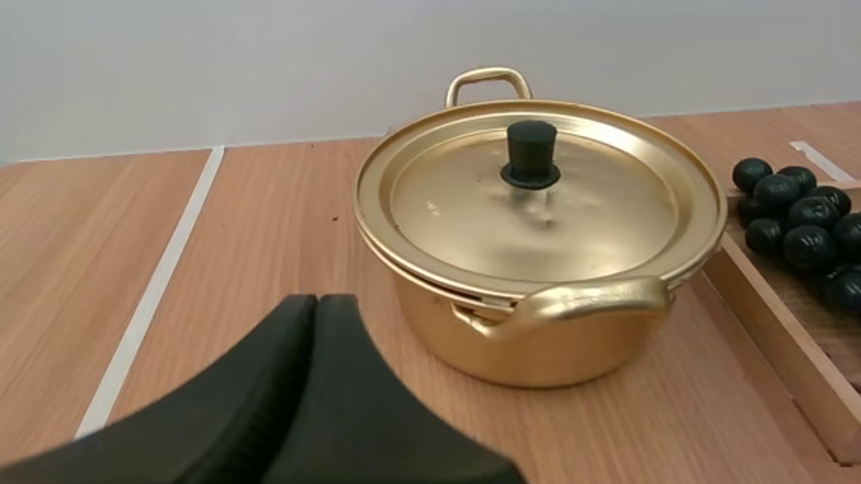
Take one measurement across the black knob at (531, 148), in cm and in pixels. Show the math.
Real span ≈ 3.2 cm
Endpoints: (531, 120), (531, 189)
Span in the image = 189 - 120 = 69 px
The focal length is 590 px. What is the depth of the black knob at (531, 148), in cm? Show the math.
Depth = focal length * real span / span in the image = 590 * 3.2 / 69 = 27.4 cm
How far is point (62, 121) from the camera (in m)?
0.484
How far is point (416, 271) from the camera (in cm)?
23.5
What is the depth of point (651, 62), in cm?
46.7
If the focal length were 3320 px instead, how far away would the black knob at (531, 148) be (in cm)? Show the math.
Depth = focal length * real span / span in the image = 3320 * 3.2 / 69 = 154.0 cm
